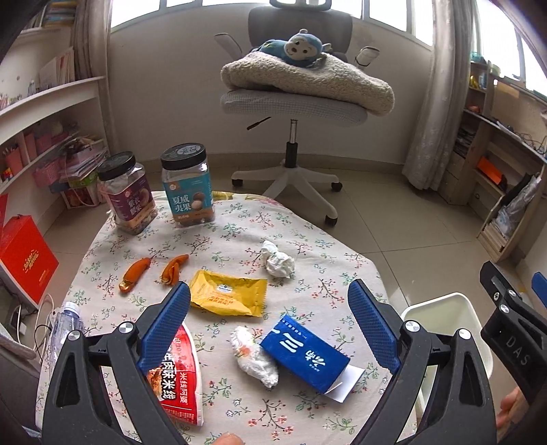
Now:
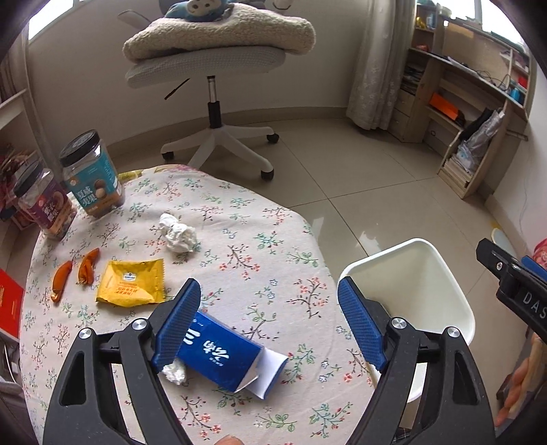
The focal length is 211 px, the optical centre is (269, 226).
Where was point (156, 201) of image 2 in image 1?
[250, 227]
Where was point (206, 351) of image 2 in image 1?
[307, 358]
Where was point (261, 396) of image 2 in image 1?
[340, 400]
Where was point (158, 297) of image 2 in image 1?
[256, 311]
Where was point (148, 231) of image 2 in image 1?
[243, 251]
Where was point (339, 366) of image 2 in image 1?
hidden
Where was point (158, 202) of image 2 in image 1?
[253, 228]
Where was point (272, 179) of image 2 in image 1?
[334, 225]
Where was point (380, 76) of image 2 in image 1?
[437, 138]
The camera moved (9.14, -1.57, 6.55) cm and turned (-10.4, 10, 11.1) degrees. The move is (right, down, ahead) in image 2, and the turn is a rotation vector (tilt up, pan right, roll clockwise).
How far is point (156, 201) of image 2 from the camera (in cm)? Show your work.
Match in image 1: (250, 227)
Lens distortion: too large to triangulate
Depth ≈ 35.0 cm
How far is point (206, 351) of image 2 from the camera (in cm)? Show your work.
Match in image 1: (307, 358)
Lens distortion: too large to triangulate
Depth ≈ 17.3 cm
